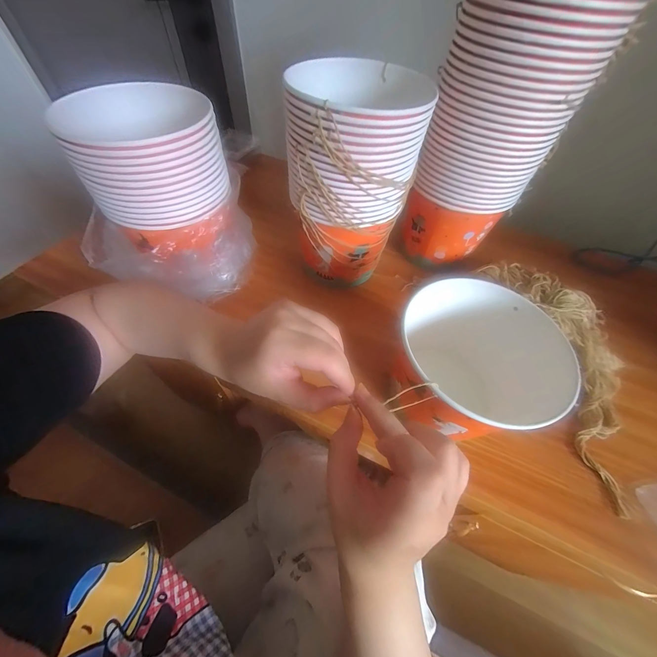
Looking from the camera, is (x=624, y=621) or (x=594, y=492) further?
(x=624, y=621)

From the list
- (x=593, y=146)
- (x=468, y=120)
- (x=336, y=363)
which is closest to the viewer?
(x=336, y=363)

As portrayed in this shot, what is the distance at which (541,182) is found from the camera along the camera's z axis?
2.084 feet

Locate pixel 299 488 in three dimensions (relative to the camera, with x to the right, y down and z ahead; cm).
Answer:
(-4.2, 23.1, 40.2)

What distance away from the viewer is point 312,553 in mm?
335

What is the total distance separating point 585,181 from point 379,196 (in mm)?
591

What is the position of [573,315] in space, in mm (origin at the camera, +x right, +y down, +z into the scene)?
(326, -17, 370)

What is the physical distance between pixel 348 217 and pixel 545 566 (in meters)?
0.758

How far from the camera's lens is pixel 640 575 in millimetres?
279

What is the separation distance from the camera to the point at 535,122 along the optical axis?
1.114ft

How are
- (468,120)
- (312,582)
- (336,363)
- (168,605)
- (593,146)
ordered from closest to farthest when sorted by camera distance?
(336,363)
(168,605)
(312,582)
(468,120)
(593,146)

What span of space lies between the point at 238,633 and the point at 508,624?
35.18 inches

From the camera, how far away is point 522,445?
13.60 inches

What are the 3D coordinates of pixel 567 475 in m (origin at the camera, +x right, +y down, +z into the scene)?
(0.283, 0.174, 0.329)

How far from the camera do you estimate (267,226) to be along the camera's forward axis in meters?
0.560

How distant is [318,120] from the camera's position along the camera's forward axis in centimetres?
27.4

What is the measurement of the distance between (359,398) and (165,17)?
3.573ft

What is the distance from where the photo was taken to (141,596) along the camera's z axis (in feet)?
0.805

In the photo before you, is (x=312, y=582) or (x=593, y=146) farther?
(x=593, y=146)

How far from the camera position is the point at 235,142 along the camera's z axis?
705mm

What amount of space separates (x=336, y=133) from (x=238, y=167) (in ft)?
1.505

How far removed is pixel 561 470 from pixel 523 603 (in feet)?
2.861

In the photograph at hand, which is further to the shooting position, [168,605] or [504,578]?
[504,578]
